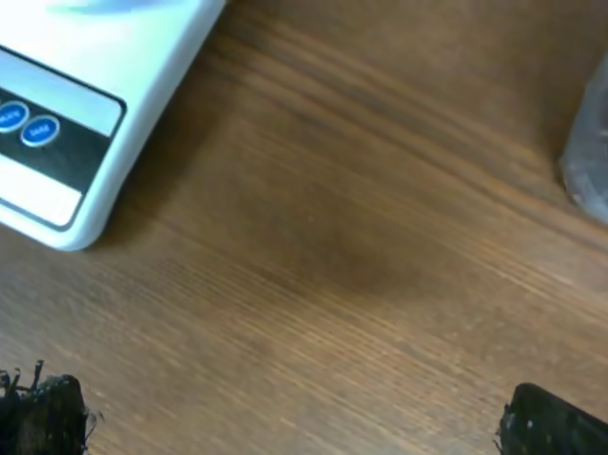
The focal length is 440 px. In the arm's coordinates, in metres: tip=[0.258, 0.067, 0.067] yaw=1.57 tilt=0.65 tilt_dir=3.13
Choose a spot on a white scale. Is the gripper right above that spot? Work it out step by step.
White scale: pixel (23, 85)
Spot straight below the gripper: (299, 376)
Gap right in the picture ≈ -0.111 m
Gap up in the picture ≈ 0.112 m
Picture right, in the arm's axes = (cos(yaw), sin(yaw)) = (cos(1.57), sin(1.57)) = (0.001, 1.000)
Picture up, in the arm's axes = (-sin(yaw), cos(yaw)) = (-1.000, 0.001)
Move = gap right × picture right + gap up × picture up = -0.111 × (0.001, 1.000) + 0.112 × (-1.000, 0.001) = (-0.112, -0.111) m
Target = tip + move = (0.258, 0.067) + (-0.112, -0.111) = (0.146, -0.044) m
Length of the move = √((-0.112)² + (-0.111)²) = 0.158 m
Lined up (within 0.02 m)? 0.158 ≥ 0.02, so no
